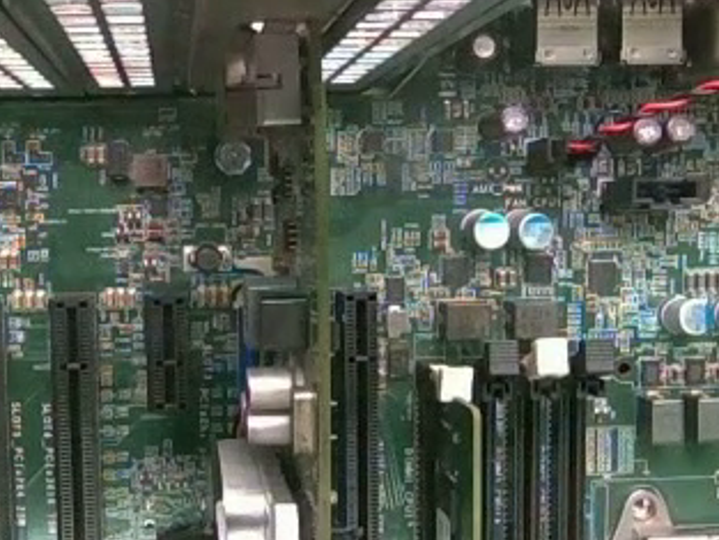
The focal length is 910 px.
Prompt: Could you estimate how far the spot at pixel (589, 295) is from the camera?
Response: Measured from the camera, the spot at pixel (589, 295) is 215 mm away.

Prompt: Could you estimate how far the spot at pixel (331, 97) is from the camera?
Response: Measured from the camera, the spot at pixel (331, 97) is 202 mm away.

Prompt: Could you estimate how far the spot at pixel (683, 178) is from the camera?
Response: Measured from the camera, the spot at pixel (683, 178) is 207 mm away.

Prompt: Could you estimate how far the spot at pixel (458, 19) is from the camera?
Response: Measured from the camera, the spot at pixel (458, 19) is 129 mm away.

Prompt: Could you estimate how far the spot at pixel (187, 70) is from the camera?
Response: Measured from the camera, the spot at pixel (187, 70) is 163 mm away.

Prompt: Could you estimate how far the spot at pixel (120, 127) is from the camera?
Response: Measured from the camera, the spot at pixel (120, 127) is 193 mm away.

